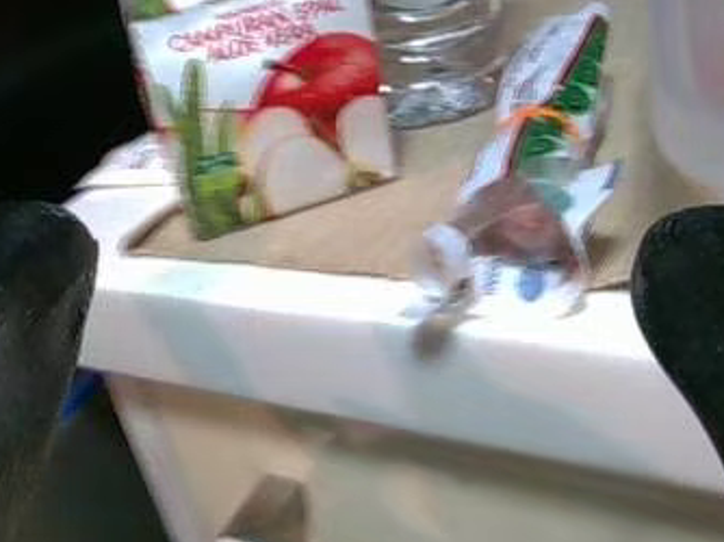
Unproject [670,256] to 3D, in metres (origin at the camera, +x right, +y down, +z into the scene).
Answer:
(0.033, -0.002, 0.097)

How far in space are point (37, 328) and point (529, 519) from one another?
0.556 feet

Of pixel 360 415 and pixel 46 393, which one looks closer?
pixel 46 393

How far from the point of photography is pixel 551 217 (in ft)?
0.637

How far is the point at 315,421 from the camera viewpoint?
0.243 m

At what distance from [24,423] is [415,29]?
0.222 m

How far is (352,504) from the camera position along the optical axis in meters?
0.256

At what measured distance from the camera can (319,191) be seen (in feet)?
0.834

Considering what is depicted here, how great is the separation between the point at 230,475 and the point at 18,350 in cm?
20.8

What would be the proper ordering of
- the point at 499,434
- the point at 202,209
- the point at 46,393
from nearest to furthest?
the point at 46,393, the point at 499,434, the point at 202,209

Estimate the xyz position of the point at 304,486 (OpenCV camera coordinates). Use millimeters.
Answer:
(-17, 62, 262)

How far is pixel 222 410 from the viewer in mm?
259

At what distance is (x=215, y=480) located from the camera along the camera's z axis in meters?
0.282

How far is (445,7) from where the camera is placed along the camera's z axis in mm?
284

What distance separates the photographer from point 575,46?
266 mm

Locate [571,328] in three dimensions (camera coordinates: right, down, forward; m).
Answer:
(0.042, 0.011, 0.184)

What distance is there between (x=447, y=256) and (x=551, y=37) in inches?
4.42

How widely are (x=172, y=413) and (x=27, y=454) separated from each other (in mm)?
196

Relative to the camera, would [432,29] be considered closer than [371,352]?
No

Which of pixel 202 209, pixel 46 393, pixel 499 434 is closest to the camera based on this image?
pixel 46 393

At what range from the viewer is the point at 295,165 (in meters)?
0.249

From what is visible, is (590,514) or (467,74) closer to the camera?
(590,514)

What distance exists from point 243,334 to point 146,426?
79mm
